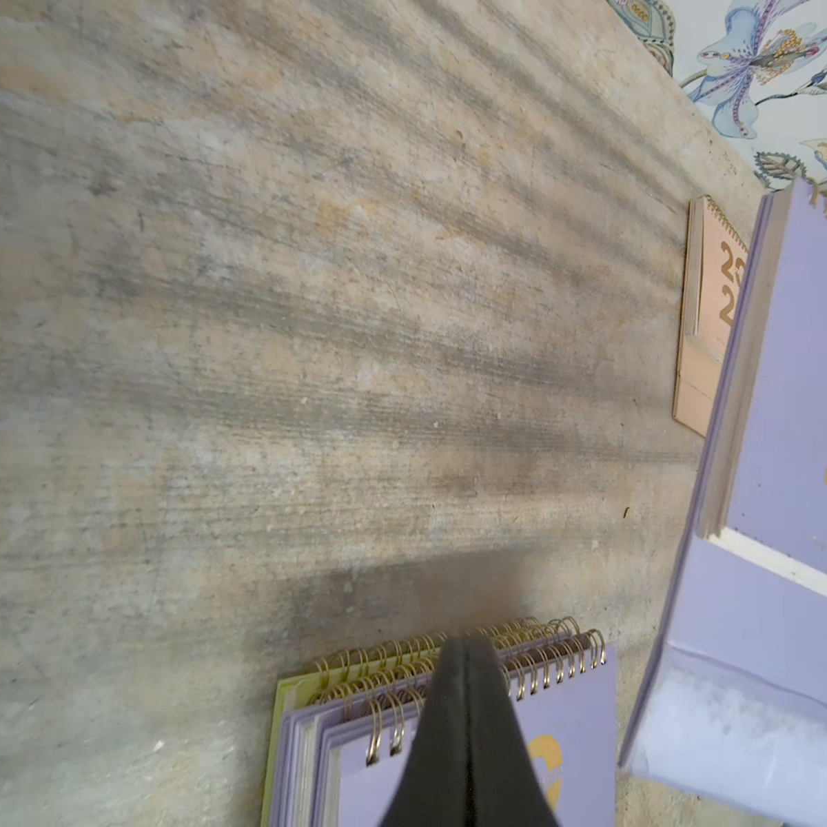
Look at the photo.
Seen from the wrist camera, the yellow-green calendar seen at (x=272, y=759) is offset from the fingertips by 7.4 cm to the left.
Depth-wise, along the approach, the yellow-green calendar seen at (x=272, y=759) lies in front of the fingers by 3.6 cm.
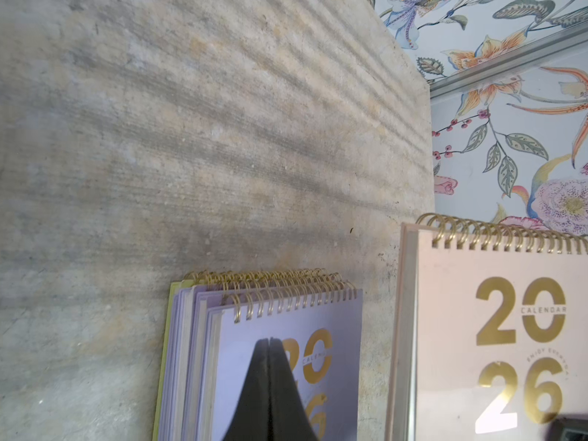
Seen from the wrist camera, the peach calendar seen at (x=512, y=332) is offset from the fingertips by 14.0 cm to the right.
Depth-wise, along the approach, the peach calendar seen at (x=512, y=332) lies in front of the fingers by 3.6 cm.
